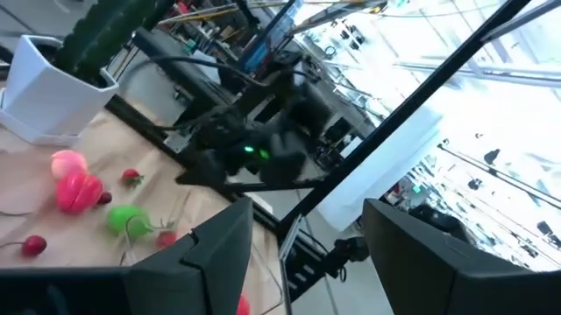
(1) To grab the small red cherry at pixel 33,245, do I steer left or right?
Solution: Left
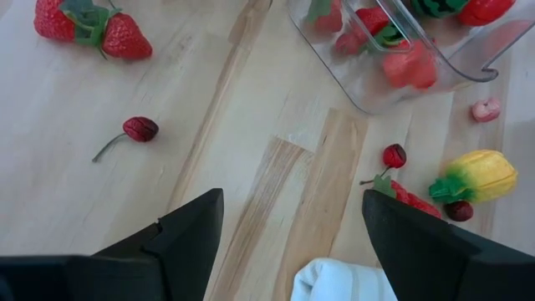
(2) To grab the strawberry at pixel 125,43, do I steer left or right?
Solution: Left
